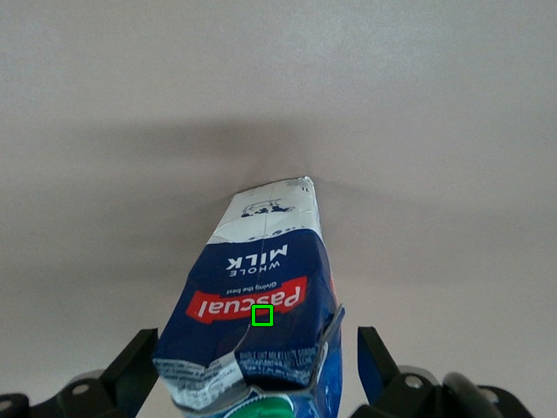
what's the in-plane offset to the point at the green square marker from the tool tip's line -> 0.003 m right, 0.018 m up.
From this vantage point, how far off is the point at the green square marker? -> Approx. 0.141 m.
